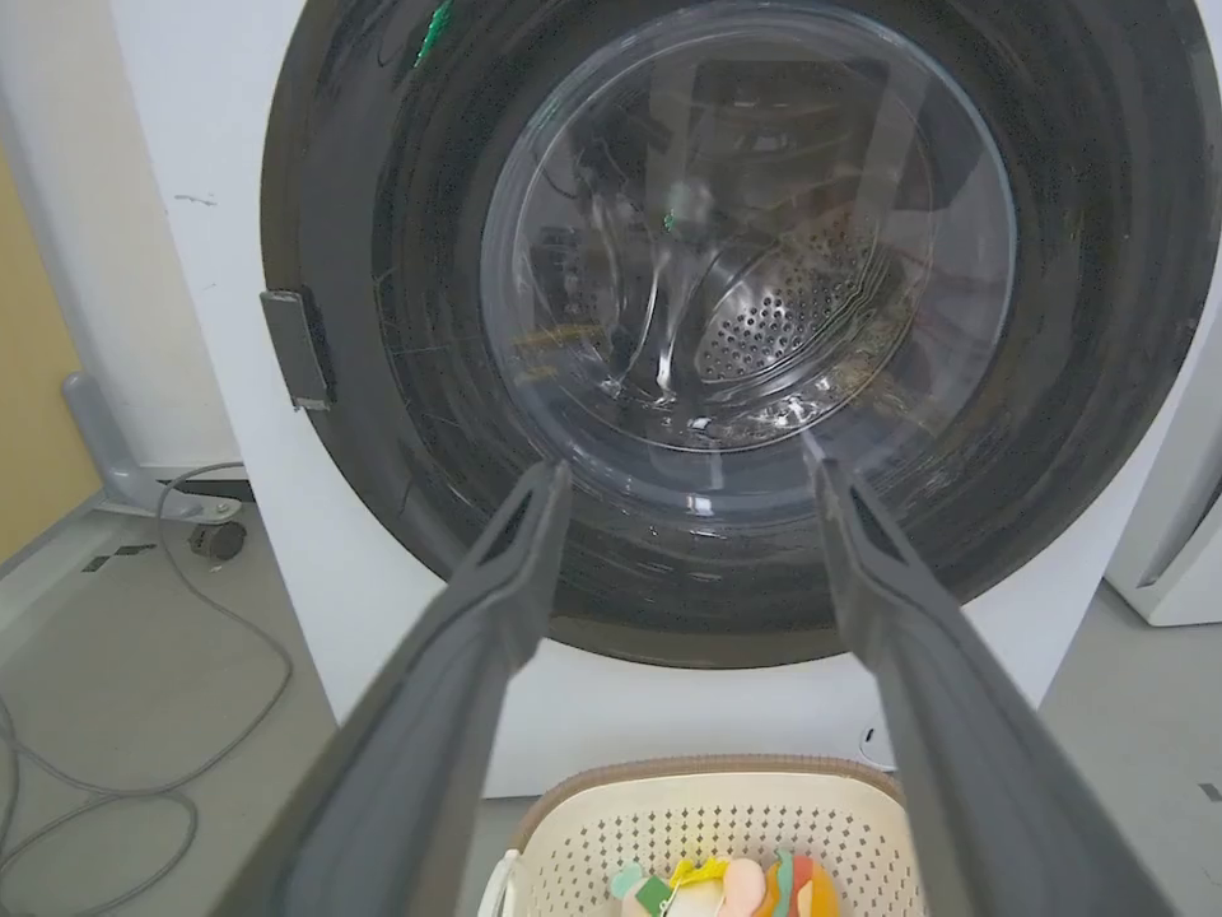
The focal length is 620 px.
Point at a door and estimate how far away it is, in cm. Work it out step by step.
Position in the image: (1105, 320)
Edges: (309, 334), (1192, 334)
Size in the image = 1192 − 309 = 883 px
Real size ≈ 46.4 cm
Distance = focal length × real size / size in the image = 620 × 46.4 / 883 = 32.6 cm
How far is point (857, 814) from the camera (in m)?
0.461
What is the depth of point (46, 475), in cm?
77.1
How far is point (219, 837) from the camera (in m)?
0.539
